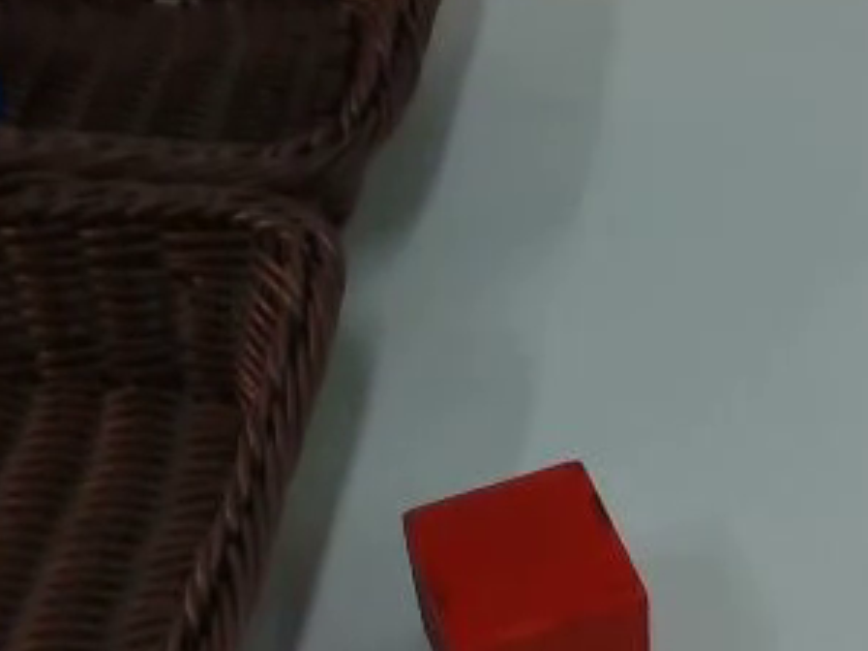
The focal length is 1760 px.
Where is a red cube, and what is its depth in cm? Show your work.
Pixel: (529, 588)
Edges: (429, 639), (633, 571)
Size in the image = sqrt((633 - 429)^2 + (639 - 571)^2) = 215 px
Real size ≈ 5.3 cm
Distance from the camera = focal length * real size / size in the image = 1760 * 5.3 / 215 = 43.4 cm
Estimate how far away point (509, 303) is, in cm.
56.9
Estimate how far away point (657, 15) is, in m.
0.67
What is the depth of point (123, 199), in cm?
50.7
